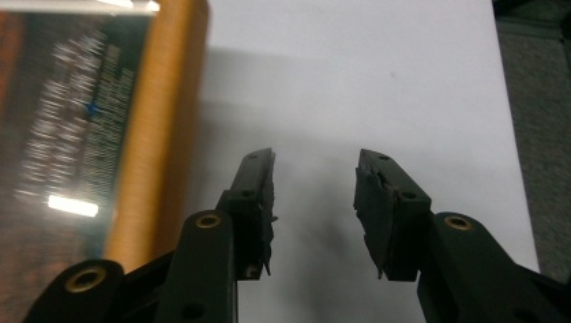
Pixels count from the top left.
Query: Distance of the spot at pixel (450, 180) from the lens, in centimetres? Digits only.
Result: 13.1
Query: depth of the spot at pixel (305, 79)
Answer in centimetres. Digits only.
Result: 16.0
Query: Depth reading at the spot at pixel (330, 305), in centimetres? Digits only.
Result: 11.1
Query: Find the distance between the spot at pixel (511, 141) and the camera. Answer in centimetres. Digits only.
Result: 14.0
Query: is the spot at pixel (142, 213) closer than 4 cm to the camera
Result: no
